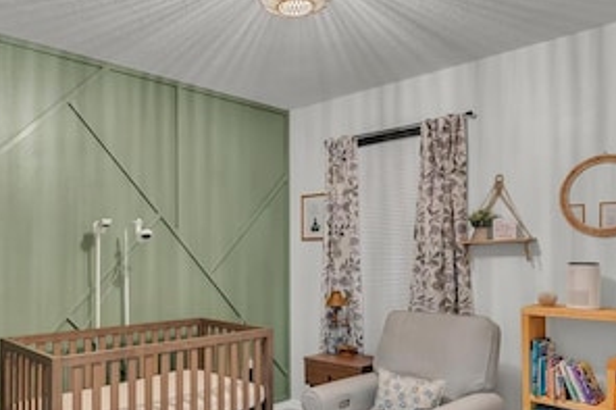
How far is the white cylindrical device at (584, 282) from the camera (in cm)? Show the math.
Edges: (584, 261), (584, 308)
True size ≈ 25.0 cm
Size in pixels = 308 − 261 = 47 px
Focal length ≈ 560 px
Depth = focal length × true size ÷ size in pixels = 560 × 25.0 ÷ 47 = 297.9 cm
